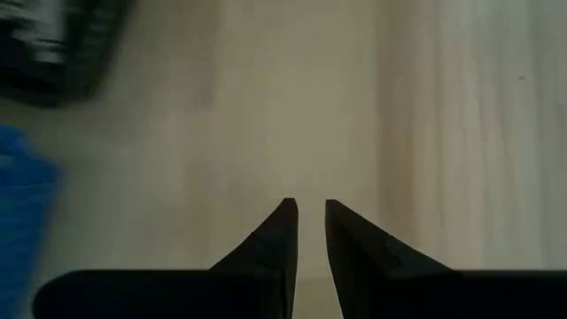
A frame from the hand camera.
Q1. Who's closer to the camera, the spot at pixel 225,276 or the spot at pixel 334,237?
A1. the spot at pixel 225,276

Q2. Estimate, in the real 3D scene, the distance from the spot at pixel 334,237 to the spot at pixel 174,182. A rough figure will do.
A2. 112 mm

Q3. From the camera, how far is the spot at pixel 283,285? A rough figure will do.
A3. 60 mm

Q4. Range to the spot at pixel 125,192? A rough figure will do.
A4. 161 mm

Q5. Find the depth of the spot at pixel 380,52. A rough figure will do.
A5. 203 mm

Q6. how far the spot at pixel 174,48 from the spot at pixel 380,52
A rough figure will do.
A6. 138 mm

